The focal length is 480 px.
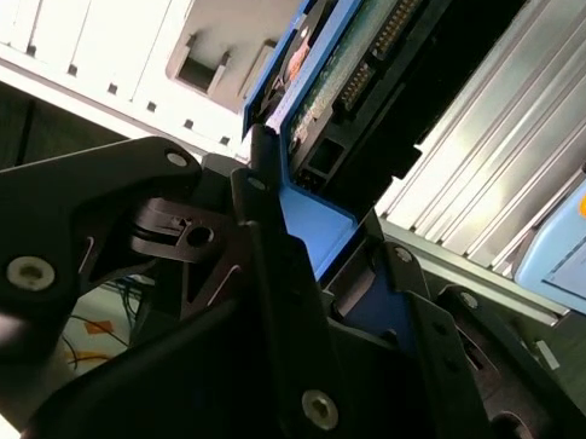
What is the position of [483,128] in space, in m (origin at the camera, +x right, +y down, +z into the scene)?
(0.195, -0.093, 0.497)

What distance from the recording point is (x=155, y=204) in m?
0.103

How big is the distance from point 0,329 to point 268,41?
405mm

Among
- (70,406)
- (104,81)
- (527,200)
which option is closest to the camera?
(70,406)

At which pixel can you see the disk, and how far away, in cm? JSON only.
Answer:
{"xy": [367, 34], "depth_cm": 12.4}

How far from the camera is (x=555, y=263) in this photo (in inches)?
21.48

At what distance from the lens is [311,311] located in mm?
86

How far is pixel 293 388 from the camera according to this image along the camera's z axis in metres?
0.069

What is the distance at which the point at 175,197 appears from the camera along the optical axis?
0.349 ft

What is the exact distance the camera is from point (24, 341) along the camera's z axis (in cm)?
6.5

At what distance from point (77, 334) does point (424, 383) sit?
5.311ft

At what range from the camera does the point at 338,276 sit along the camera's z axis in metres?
0.137

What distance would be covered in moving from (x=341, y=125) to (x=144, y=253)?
62mm

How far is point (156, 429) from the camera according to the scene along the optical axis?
0.060 meters

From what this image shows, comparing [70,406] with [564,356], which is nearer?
[70,406]

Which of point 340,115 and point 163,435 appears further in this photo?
point 340,115

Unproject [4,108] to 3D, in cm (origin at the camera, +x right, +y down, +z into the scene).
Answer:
(-79.2, -30.5, 126.1)

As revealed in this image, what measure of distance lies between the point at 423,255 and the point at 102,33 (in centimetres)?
42.2
